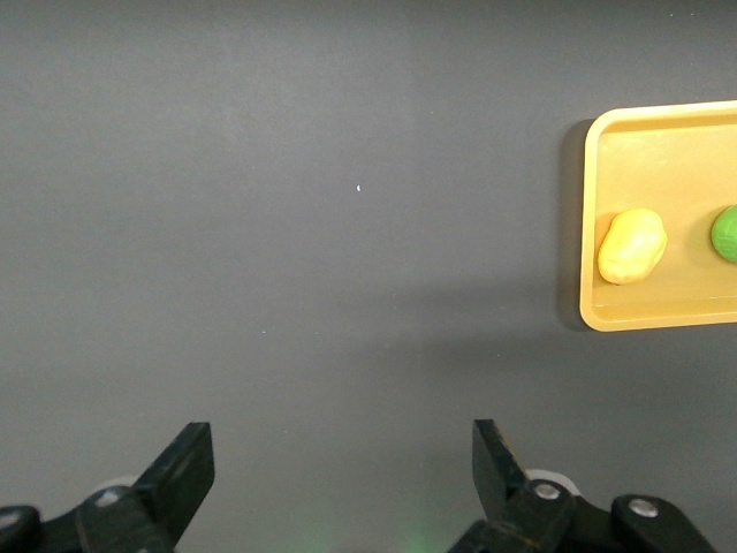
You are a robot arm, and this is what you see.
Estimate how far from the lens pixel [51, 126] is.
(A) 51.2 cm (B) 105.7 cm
(A)
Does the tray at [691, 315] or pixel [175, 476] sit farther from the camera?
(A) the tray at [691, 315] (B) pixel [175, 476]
(A)
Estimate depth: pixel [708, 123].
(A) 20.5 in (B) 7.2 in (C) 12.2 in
(A)
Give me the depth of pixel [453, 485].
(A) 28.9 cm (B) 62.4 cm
(B)
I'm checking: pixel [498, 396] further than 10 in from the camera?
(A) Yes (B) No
(A)
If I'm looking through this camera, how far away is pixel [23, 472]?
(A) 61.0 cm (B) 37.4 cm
(A)
